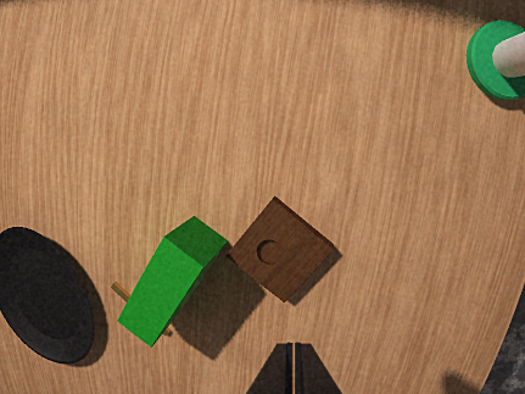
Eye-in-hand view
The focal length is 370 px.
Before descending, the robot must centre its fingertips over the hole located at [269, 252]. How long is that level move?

Approx. 7 cm

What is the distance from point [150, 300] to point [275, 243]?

Approx. 15 cm

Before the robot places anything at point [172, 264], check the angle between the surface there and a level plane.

Approx. 0 deg

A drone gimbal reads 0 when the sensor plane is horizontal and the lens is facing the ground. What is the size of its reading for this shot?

Approx. 16 deg

